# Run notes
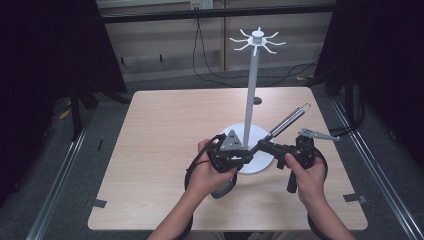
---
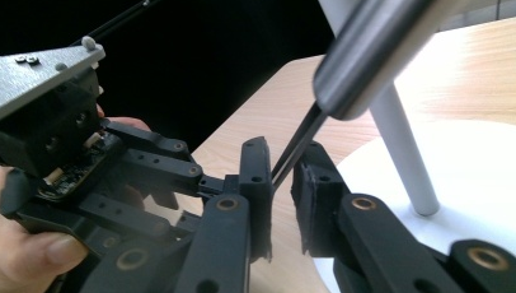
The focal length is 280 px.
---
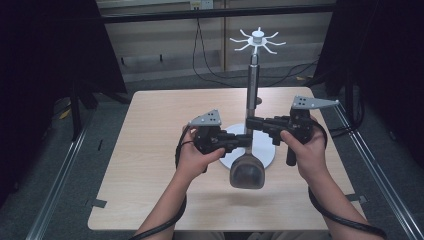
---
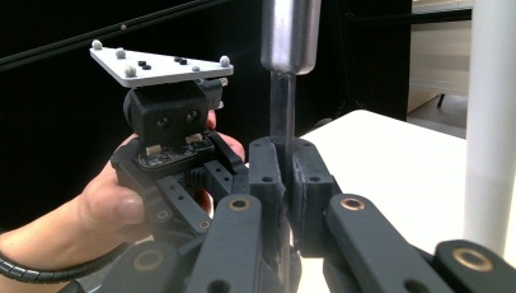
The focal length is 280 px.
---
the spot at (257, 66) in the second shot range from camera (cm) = 152.0
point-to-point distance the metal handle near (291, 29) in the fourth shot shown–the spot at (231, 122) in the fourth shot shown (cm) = 127.6
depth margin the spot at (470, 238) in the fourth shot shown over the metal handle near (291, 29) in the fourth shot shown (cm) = 6.5
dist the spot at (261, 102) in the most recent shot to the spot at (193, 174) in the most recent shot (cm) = 124.2
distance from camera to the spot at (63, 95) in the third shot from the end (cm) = 13.7
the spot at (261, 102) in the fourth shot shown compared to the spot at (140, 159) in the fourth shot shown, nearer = spot at (140, 159) in the fourth shot shown
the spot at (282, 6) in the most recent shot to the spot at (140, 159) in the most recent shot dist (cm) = 13.1
